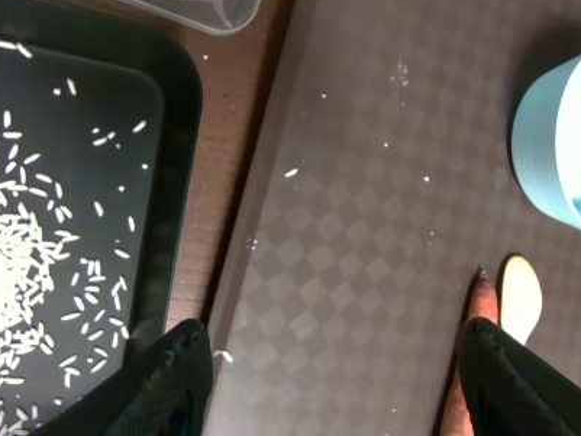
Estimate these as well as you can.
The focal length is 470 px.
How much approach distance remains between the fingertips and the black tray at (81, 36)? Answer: Roughly 116 mm
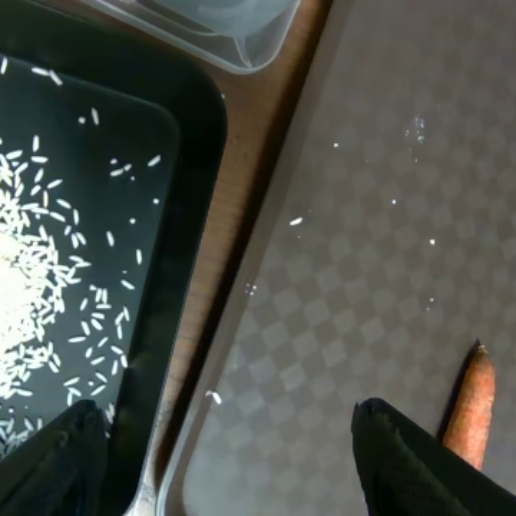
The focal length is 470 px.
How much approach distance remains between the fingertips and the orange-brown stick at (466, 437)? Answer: Roughly 112 mm
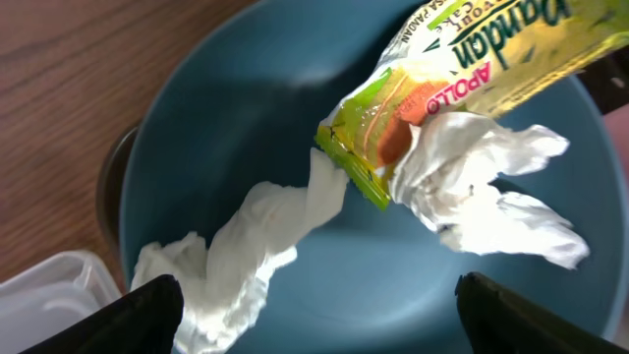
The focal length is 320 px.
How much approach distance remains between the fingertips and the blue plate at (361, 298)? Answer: Roughly 55 mm
